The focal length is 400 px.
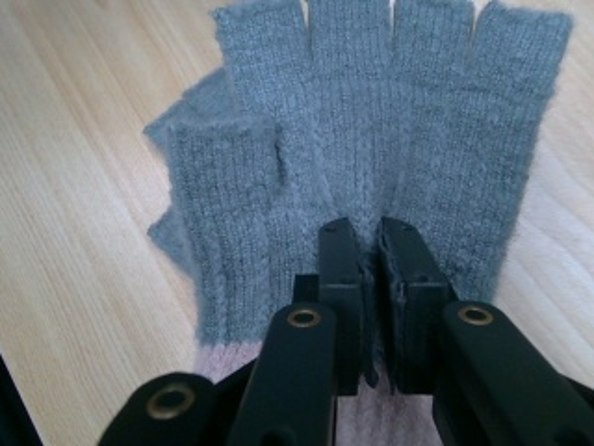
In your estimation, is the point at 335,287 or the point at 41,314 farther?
the point at 41,314

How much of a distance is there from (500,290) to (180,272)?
13.8 centimetres

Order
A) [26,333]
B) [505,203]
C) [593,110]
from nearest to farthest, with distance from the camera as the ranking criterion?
[505,203], [593,110], [26,333]

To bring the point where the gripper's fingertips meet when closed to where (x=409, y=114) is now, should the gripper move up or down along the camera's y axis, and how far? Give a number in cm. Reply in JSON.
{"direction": "up", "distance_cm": 3.3}

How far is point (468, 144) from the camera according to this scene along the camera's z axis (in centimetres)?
9.6

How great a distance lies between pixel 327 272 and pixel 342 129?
0.123ft

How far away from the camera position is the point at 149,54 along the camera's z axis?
20.5 cm

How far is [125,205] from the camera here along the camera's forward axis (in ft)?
0.639

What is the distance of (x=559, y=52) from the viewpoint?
9.1 cm

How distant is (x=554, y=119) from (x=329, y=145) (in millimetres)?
129

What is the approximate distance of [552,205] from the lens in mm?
162

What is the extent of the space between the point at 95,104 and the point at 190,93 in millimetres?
52

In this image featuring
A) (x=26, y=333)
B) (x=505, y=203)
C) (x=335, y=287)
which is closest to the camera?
(x=335, y=287)

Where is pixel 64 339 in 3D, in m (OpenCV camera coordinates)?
(-0.104, 0.052, 0.190)

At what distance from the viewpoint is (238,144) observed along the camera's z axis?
0.320 ft

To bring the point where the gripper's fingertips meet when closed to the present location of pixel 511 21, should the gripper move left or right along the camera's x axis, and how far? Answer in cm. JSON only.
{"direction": "right", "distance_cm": 3.4}

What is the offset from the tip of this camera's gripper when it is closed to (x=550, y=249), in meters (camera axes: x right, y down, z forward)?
(0.088, 0.005, 0.049)

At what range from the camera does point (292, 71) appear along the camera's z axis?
10.1cm

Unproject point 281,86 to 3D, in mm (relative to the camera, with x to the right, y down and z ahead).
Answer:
(-4, -34, 101)

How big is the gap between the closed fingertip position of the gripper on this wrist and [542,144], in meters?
0.113

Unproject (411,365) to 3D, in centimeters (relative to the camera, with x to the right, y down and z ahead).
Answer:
(2.1, 2.7, 7.4)

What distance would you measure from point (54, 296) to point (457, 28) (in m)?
0.197

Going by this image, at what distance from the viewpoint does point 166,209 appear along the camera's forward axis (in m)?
0.191

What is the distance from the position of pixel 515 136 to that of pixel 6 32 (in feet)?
0.827

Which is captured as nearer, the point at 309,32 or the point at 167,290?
the point at 309,32

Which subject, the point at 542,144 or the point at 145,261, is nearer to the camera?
the point at 542,144

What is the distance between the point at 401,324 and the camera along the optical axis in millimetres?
73
